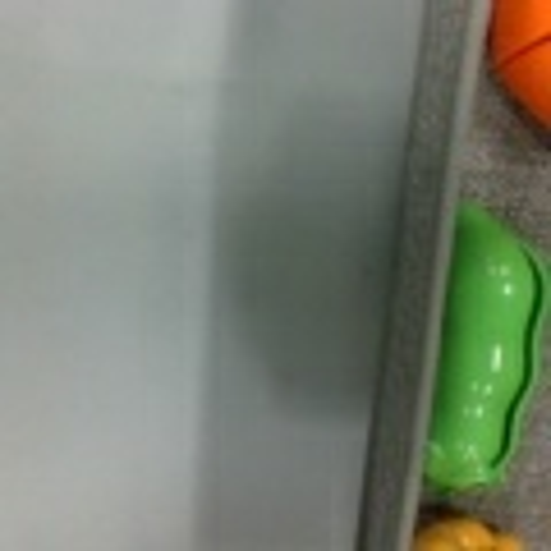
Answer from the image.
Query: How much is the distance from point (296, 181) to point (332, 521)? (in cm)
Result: 16.6 cm
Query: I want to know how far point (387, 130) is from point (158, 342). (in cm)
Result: 13.3 cm
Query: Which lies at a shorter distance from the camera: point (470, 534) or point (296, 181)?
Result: point (470, 534)
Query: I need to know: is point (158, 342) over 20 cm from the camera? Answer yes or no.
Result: yes
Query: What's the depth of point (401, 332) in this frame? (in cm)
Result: 19.6 cm
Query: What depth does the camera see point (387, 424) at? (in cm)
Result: 20.8 cm
